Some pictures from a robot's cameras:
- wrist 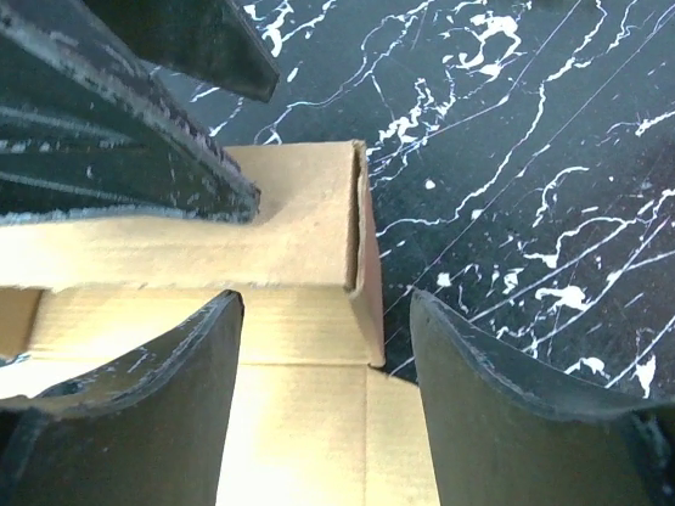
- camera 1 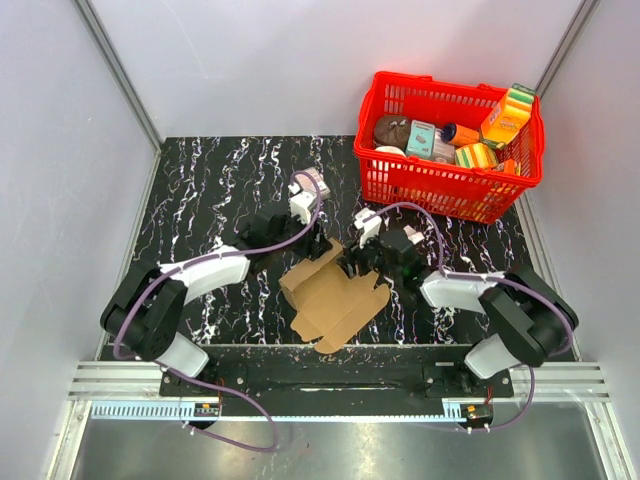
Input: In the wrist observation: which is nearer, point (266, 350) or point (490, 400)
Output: point (490, 400)
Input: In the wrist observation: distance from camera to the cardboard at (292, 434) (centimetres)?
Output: ~20.9 cm
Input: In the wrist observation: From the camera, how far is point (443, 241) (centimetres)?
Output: ~22.7 cm
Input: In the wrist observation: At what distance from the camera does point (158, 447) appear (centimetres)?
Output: ~7.7 cm
